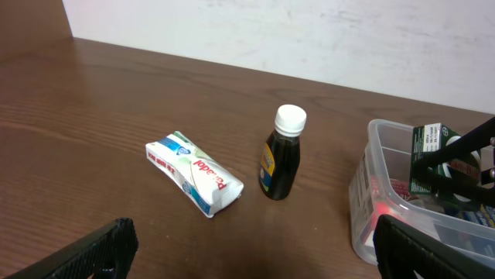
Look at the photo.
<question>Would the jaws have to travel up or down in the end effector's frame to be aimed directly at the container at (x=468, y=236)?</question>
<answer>down</answer>
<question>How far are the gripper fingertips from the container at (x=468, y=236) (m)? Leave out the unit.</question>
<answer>0.19</answer>
